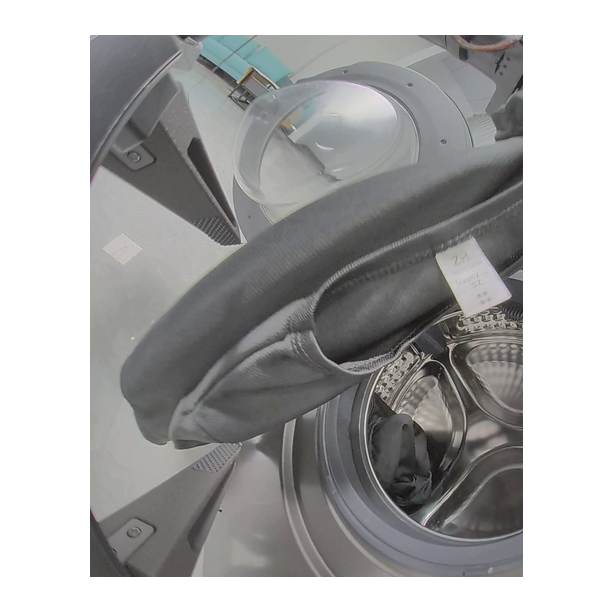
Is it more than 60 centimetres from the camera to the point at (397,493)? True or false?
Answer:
False
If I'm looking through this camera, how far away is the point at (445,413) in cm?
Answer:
36.8
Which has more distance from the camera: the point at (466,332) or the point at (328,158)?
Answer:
point at (466,332)
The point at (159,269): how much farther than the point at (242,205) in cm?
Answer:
10.7
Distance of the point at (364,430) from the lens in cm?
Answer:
27.4
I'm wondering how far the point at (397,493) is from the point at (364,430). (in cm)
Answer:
15.9
